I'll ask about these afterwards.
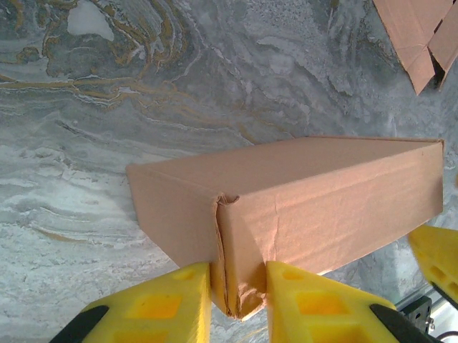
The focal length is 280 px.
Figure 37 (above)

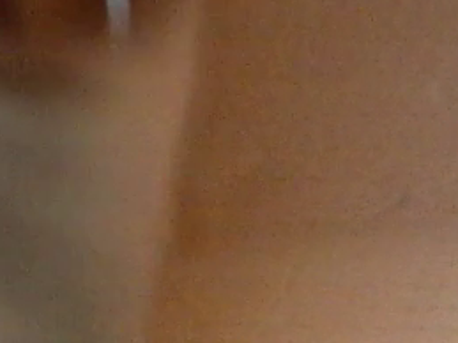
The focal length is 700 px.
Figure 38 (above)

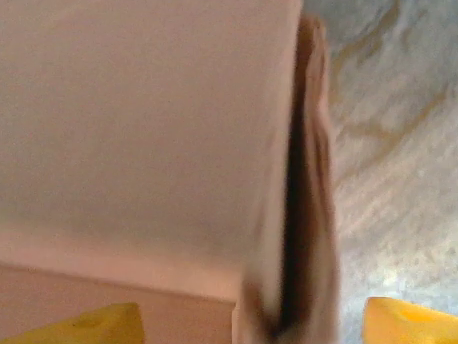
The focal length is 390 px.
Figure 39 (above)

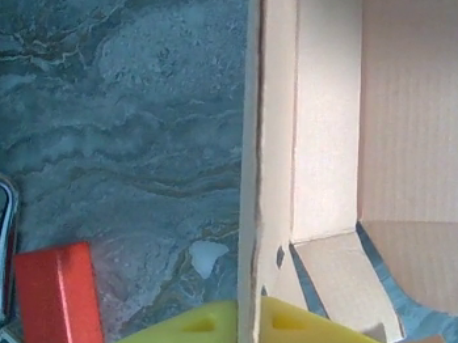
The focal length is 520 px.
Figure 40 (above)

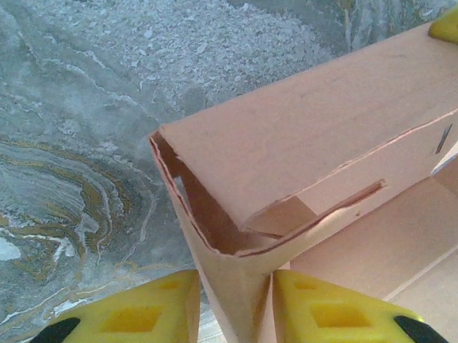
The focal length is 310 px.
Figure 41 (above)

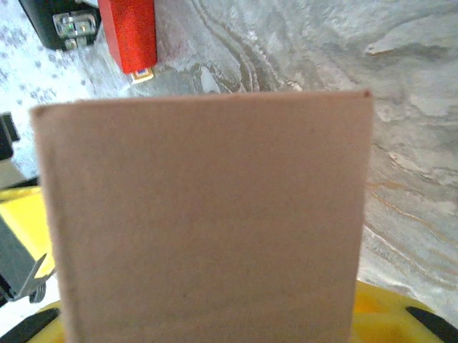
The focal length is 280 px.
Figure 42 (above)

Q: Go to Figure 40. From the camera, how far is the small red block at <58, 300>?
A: 270 mm
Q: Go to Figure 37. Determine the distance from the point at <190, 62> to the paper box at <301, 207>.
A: 123 mm
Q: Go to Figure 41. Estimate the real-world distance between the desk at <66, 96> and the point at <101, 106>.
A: 12 mm
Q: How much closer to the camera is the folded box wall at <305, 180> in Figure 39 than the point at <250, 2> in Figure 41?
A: 73 mm
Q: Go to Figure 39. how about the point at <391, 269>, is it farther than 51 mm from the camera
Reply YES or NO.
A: YES
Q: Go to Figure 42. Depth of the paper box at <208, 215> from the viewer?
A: 47 mm
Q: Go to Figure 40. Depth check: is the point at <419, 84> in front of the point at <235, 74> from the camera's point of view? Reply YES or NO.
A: YES
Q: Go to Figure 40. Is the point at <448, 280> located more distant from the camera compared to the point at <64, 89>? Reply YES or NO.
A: NO
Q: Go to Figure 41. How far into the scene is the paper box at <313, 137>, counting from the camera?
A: 72 mm
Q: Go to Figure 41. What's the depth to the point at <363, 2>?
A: 167 mm
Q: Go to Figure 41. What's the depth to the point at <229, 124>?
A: 81 mm
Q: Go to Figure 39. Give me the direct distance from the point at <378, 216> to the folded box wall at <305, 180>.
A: 25 mm
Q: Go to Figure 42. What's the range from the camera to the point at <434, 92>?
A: 77 mm
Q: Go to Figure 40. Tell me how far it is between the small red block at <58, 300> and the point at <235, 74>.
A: 148 mm
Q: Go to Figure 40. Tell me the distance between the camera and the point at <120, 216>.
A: 290 mm
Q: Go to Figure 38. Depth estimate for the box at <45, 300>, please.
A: 93 mm
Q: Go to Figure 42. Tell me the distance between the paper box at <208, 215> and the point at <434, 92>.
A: 73 mm
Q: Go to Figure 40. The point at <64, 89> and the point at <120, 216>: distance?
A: 82 mm
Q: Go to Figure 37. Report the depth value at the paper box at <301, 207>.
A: 96 mm
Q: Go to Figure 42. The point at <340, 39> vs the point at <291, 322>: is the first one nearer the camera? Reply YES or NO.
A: NO
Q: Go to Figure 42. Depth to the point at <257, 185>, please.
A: 48 mm
